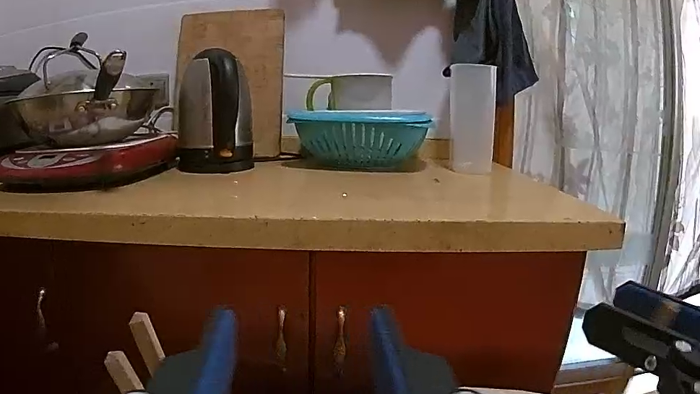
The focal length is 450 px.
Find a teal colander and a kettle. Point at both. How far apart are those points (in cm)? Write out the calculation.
Teal colander: at (360, 136), depth ≈ 77.6 cm
Kettle: at (215, 113), depth ≈ 76.6 cm
Difference in the image plane ≈ 25.8 cm
Depth difference = 77.6 − 76.6 = 1.0 cm
Distance = √(difference in the image plane² + depth difference²) = √(25.8² + 1.0²) = 25.8 cm
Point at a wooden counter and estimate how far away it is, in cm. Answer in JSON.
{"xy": [261, 216], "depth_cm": 50.3}
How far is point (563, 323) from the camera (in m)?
0.525
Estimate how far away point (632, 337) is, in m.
0.133
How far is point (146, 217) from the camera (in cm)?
51.1
